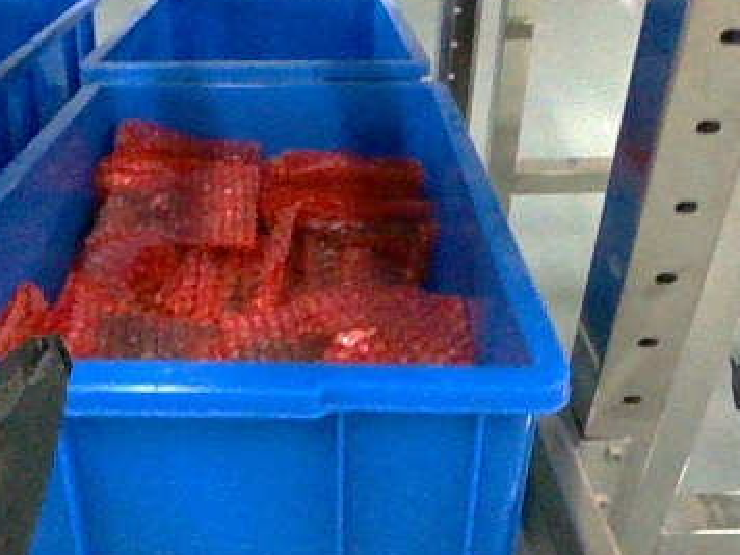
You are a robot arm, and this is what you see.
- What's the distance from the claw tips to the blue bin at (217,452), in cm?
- That's about 32.2 cm.
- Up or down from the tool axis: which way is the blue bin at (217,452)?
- You'd move down.
